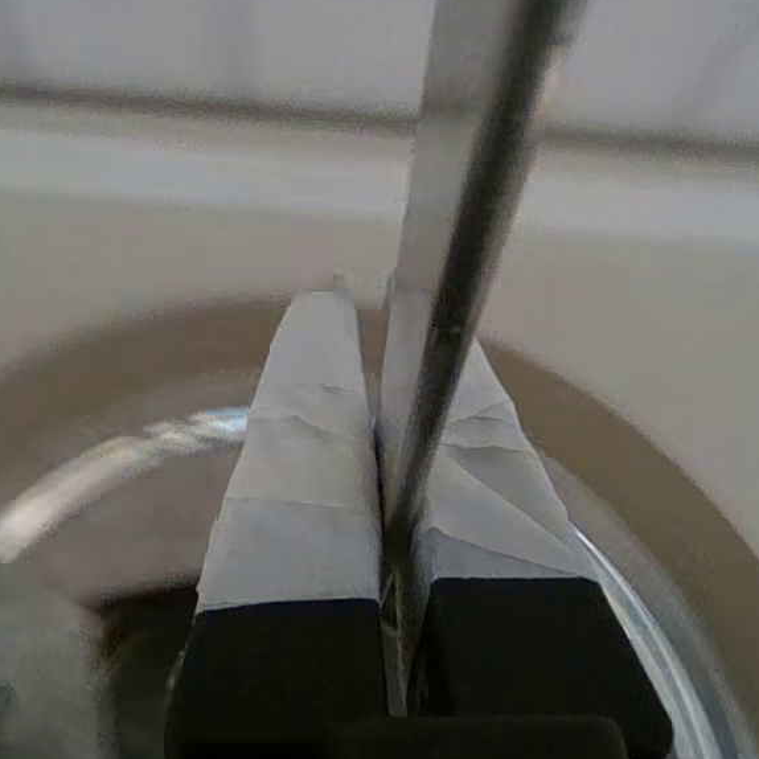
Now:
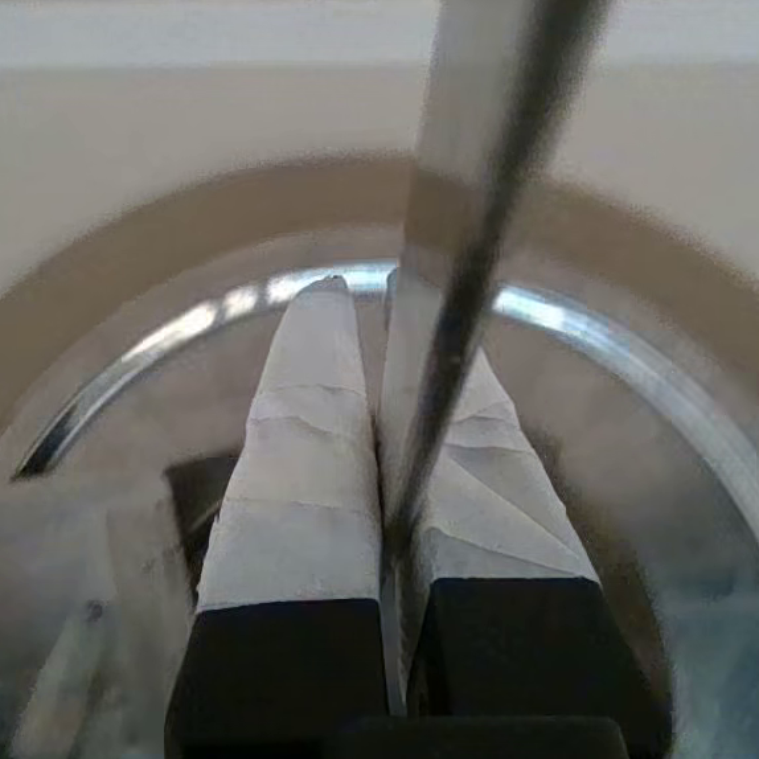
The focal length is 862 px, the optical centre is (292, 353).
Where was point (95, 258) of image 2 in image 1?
[36, 385]
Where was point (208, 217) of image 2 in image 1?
[152, 352]
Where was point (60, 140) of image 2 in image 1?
[9, 262]
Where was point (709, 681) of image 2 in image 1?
out of view
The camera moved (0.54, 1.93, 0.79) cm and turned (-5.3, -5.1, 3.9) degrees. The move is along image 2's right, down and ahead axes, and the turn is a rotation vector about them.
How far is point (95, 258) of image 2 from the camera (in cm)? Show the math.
Same point in image 1: (36, 385)
Lens distortion: small
With the camera's turn undone = (36, 385) rotated by (5.3, 5.1, -3.9) degrees = (118, 320)
Disparity in y = 320 - 258 = 62 px
Pixels from centre = 320 - 353 = -33 px
Depth = (focal length * move down - pixels from centre * move ahead) / disparity = (862 * 1.93 - (-33) * 0.79) / 62 = (1663.66 - (-26.07)) / 62 = 1689.73 / 62 = 27.3 cm
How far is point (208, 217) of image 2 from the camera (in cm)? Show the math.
Same point in image 1: (152, 352)
Lens distortion: small
With the camera's turn undone = (152, 352) rotated by (5.3, 5.1, -3.9) degrees = (227, 279)
Disparity in y = 279 - 217 = 62 px
Pixels from centre = 279 - 353 = -74 px
Depth = (focal length * move down - pixels from centre * move ahead) / disparity = (862 * 1.93 - (-74) * 0.79) / 62 = (1663.66 - (-58.46)) / 62 = 1722.12 / 62 = 27.8 cm
